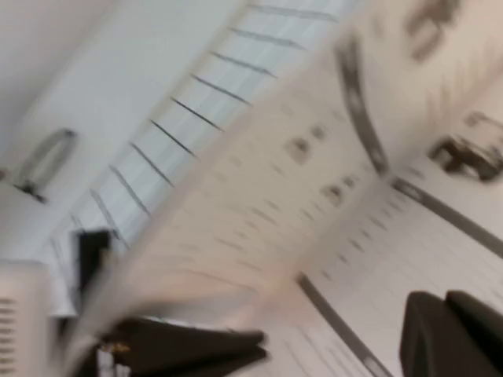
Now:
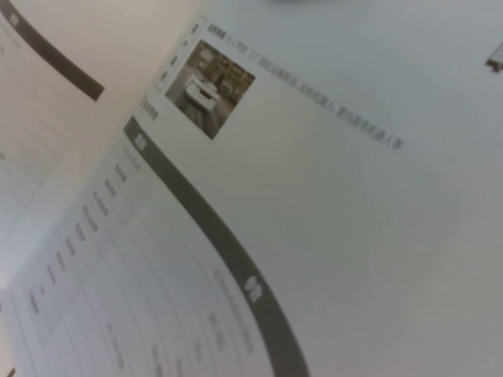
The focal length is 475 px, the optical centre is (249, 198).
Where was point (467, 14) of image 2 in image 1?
out of view
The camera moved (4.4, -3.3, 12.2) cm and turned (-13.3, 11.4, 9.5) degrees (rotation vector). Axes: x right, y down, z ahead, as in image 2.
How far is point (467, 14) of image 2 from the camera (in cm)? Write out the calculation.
Match in image 1: out of view, so can't triangulate
Depth by eye ≈ 13.8 cm
